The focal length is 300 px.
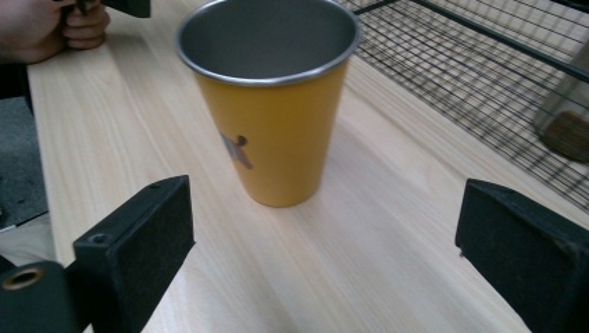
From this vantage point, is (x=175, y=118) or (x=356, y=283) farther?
(x=175, y=118)

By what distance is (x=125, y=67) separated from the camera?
320 mm

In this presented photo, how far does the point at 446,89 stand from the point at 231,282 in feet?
0.826

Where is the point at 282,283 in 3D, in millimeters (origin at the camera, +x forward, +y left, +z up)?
(178, 7, -69)

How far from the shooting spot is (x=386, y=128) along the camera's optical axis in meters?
0.257

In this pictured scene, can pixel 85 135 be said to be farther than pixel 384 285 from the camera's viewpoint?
Yes

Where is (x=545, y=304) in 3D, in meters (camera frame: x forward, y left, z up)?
(0.063, -0.053, -0.029)

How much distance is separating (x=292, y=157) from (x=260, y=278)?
0.251 ft

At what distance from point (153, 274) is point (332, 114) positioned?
0.113 meters

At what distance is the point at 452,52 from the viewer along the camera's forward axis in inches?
12.89

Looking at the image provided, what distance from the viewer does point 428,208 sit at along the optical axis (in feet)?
0.678

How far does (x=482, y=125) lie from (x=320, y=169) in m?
0.159

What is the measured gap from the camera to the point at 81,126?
26.3 centimetres

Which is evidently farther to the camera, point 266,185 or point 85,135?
point 85,135

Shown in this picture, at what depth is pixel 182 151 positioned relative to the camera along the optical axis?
0.801 feet

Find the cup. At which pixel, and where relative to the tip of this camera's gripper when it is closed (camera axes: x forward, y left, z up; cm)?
(274,118), offset (2.0, 1.7, 2.7)

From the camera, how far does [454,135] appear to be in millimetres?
249

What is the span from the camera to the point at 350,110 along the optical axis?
0.272m
